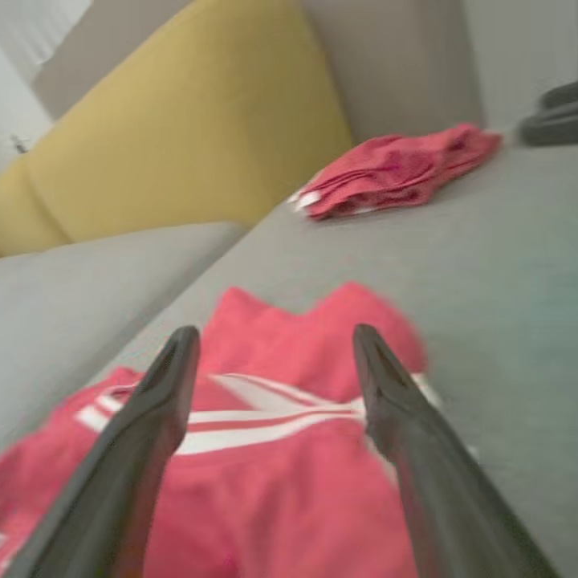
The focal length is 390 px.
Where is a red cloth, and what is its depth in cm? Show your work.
Location: (389, 173)
Edges: (306, 185), (489, 157)
Apparent size = sqrt((489 - 306)^2 + (185 - 157)^2) = 185 px
Physical size ≈ 17.6 cm
Distance from the camera = focal length * physical size / apparent size = 390 * 17.6 / 185 = 37.1 cm
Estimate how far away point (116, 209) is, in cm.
108.8
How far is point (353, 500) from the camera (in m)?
0.135
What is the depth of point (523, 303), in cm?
21.7
